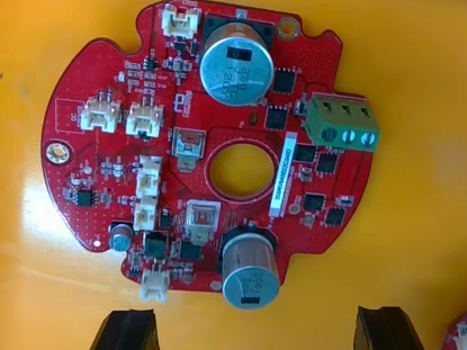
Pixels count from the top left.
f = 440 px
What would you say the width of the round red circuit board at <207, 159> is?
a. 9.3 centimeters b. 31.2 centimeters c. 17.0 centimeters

a

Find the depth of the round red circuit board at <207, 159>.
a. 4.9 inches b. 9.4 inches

a

